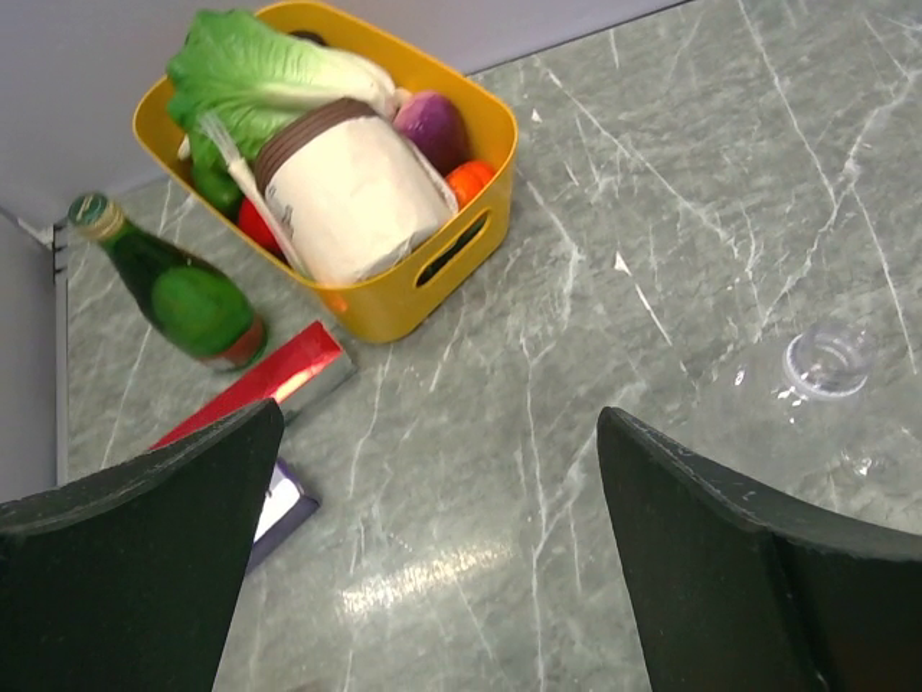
To bring the bottle near column 183, row 296 to the middle of the view, should the image content be dragged left or right? Answer in JSON.
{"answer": "right"}
Is the cap near column 94, row 215 closer to the left or right edge of the photo? Answer in JSON.
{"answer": "left"}
Tapping the bottle near column 183, row 296 on its left edge sends it which way, toward the centre or away from the centre of the image? Answer in JSON.
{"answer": "toward the centre"}
